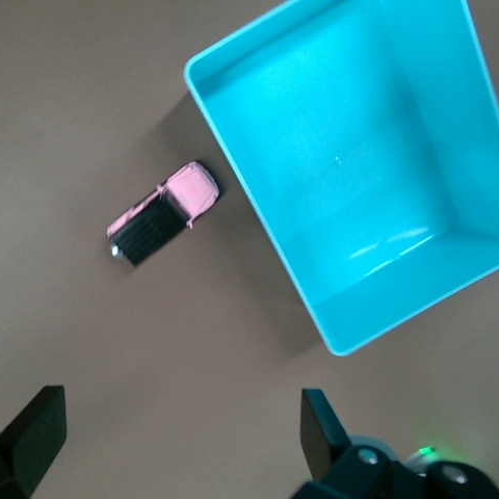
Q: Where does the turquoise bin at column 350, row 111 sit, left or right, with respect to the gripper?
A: Right, judging by the image.
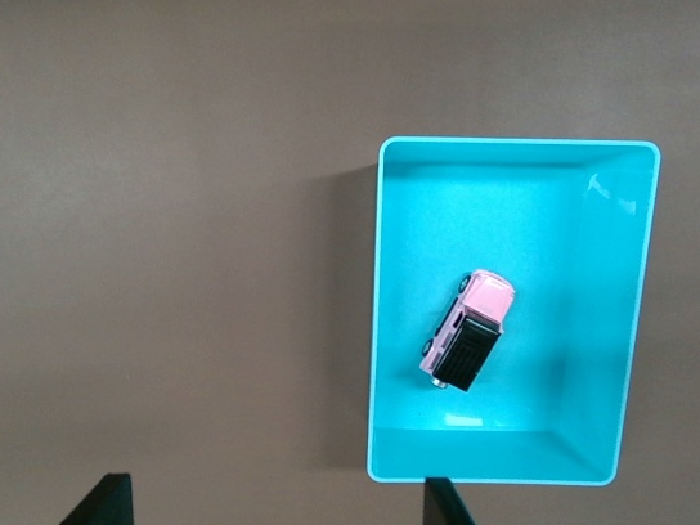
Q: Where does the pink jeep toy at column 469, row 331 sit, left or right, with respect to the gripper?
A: Right, judging by the image.
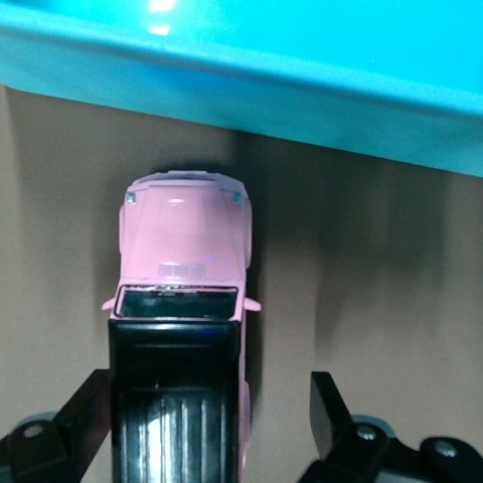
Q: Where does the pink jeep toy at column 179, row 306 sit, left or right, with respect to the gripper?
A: Left, judging by the image.
